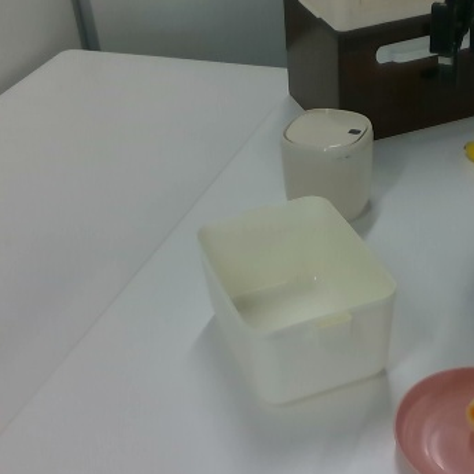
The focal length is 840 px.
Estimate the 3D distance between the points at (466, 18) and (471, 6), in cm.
1.6
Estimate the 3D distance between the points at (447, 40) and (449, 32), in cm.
1.0
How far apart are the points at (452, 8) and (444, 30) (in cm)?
2.7
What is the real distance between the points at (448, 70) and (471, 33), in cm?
9.9
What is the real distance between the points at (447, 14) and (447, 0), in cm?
3.3
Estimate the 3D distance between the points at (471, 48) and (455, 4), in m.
0.125
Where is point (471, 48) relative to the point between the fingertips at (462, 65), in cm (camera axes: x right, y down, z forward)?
1.9, -2.8, 2.7
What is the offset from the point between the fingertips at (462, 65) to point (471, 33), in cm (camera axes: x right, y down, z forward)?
1.6, -4.5, 1.5
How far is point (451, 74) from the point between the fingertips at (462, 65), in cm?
5.2
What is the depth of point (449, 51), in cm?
100.5
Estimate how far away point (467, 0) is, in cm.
101.3
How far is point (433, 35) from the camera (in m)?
1.003
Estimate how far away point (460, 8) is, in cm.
100.4
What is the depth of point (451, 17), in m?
0.983
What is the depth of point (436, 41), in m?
1.014
